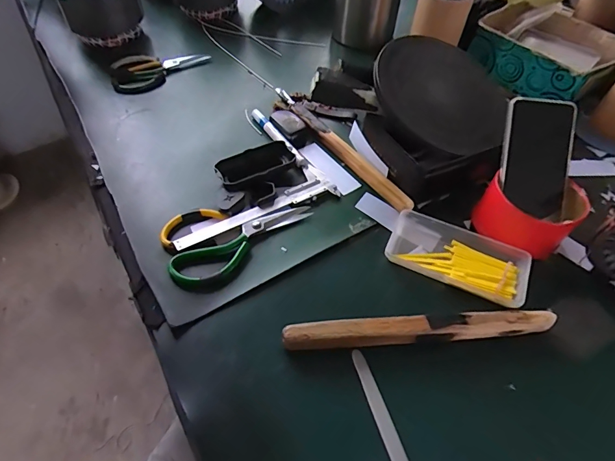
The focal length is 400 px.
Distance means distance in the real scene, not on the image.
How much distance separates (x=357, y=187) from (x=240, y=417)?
33.3cm

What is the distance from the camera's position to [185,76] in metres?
0.744

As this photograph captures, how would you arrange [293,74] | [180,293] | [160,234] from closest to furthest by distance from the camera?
[180,293] < [160,234] < [293,74]

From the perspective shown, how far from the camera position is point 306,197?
54.4cm

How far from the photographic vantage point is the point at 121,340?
127.7 cm

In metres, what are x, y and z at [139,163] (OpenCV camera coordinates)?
(-0.261, -0.103, 0.592)

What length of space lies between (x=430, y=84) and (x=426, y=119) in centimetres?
6.6

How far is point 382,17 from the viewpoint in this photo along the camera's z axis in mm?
784

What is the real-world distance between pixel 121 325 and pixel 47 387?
0.270 meters

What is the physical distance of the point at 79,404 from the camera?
1064 mm

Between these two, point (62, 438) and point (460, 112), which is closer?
point (460, 112)

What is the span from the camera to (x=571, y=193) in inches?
20.11

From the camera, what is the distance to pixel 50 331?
123.0 centimetres

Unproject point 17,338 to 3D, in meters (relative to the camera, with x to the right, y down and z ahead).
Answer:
(-0.924, 0.345, 1.187)

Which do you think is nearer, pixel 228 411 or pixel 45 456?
pixel 228 411

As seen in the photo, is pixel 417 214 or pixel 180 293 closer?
pixel 180 293

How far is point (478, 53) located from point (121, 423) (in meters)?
1.220

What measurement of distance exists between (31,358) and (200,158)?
102.3 cm

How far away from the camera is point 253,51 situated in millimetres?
948

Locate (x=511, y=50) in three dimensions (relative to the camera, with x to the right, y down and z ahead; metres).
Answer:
(0.342, -0.305, 0.705)

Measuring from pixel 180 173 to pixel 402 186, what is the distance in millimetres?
326

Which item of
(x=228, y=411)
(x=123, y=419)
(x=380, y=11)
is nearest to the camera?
(x=228, y=411)

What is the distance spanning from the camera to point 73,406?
41.68 inches
